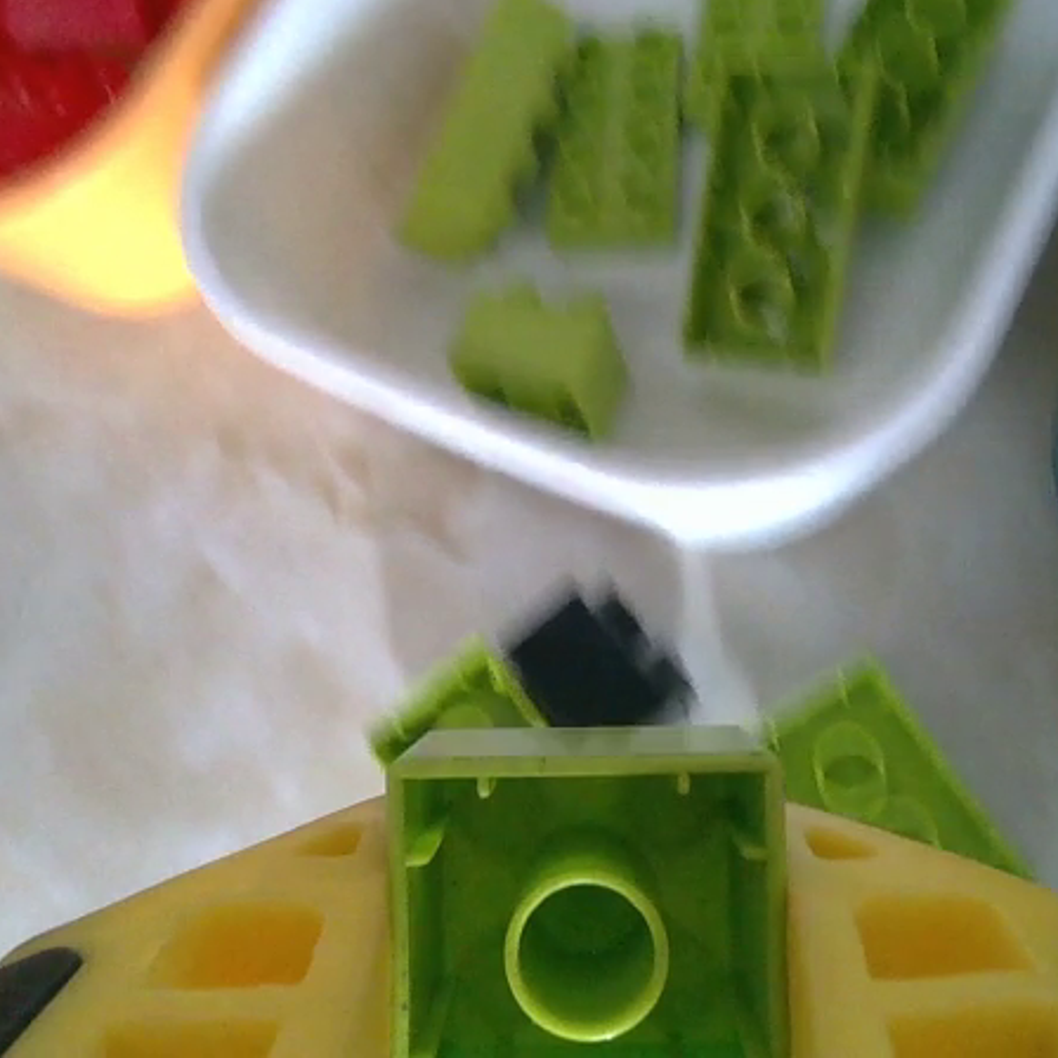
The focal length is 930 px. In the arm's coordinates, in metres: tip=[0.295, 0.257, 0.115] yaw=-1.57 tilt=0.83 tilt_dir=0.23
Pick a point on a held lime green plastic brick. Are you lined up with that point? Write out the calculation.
Held lime green plastic brick: pixel (586, 917)
Spot straight below the gripper: (566, 852)
Gap right in the image ≈ 0.005 m
Gap up in the image ≈ -0.005 m
Image right, in the arm's axes = (cos(yaw), sin(yaw)) = (cos(-1.57), sin(-1.57)) = (0.001, -1.000)
Image up, in the arm's axes = (-sin(yaw), cos(yaw)) = (1.000, 0.001)
Move = gap right × image right + gap up × image up = 0.005 × (0.001, -1.000) + (-0.005) × (1.000, 0.001) = (-0.005, -0.005) m
Target = tip + move = (0.295, 0.257) + (-0.005, -0.005) = (0.290, 0.252) m
Distance to move = √((-0.005)² + (-0.005)²) = 0.007 m
Lined up (within 0.02 m)? 0.007 < 0.02, so yes
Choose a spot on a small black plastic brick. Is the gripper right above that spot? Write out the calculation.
Small black plastic brick: pixel (596, 657)
Spot straight below the gripper: (566, 852)
Gap right in the image ≈ -0.012 m (measured parallel to the ground, though from here the point appears right of the landing spot)
Gap up in the image ≈ 0.034 m
Image right, in the arm's axes = (cos(yaw), sin(yaw)) = (cos(-1.57), sin(-1.57)) = (0.001, -1.000)
Image up, in the arm's axes = (-sin(yaw), cos(yaw)) = (1.000, 0.001)
Move = gap right × image right + gap up × image up = -0.012 × (0.001, -1.000) + 0.034 × (1.000, 0.001) = (0.034, 0.012) m
Target = tip + move = (0.295, 0.257) + (0.034, 0.012) = (0.329, 0.269) m
Distance to move = √(0.034² + 0.012²) = 0.036 m
Lined up (within 0.02 m)? 0.036 ≥ 0.02, so no
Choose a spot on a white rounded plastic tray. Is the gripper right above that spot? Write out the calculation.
White rounded plastic tray: pixel (797, 492)
Spot straight below the gripper: (566, 852)
Gap right in the image ≈ 0.027 m
Gap up in the image ≈ 0.052 m
Image right, in the arm's axes = (cos(yaw), sin(yaw)) = (cos(-1.57), sin(-1.57)) = (0.001, -1.000)
Image up, in the arm's axes = (-sin(yaw), cos(yaw)) = (1.000, 0.001)
Move = gap right × image right + gap up × image up = 0.027 × (0.001, -1.000) + 0.052 × (1.000, 0.001) = (0.052, -0.027) m
Target = tip + move = (0.295, 0.257) + (0.052, -0.027) = (0.347, 0.230) m
Distance to move = √(0.052² + (-0.027)²) = 0.059 m
Lined up (within 0.02 m)? 0.059 ≥ 0.02, so no
